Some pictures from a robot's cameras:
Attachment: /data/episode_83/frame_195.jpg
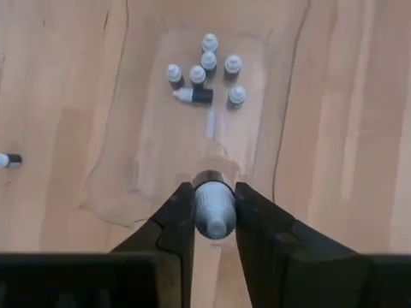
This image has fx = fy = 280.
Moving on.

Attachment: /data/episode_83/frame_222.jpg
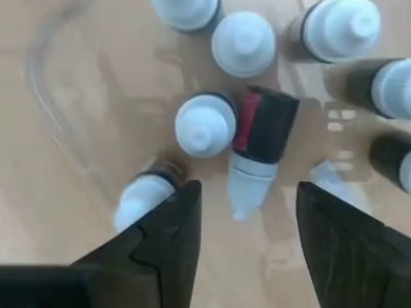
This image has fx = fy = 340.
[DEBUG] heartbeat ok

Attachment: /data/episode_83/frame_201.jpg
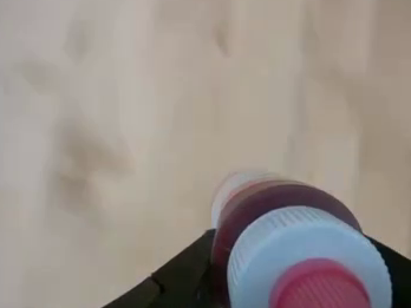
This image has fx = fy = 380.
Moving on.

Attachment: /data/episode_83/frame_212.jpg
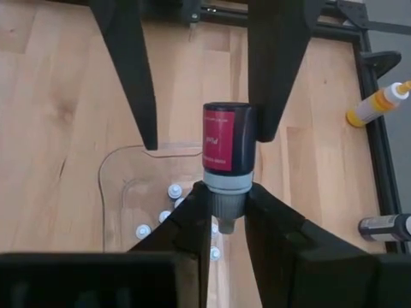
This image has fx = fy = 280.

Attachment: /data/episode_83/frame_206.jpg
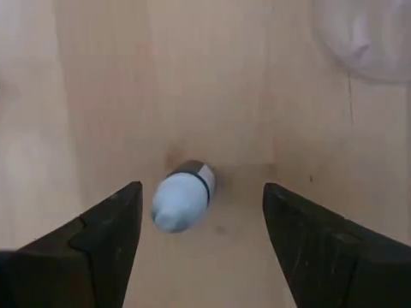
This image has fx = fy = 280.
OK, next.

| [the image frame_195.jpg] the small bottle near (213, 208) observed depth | 9.3 cm |
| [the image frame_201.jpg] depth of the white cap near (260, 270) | 6.6 cm |
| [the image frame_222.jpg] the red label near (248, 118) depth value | 11.0 cm |
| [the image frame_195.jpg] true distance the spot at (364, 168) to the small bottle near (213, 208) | 31.2 cm |
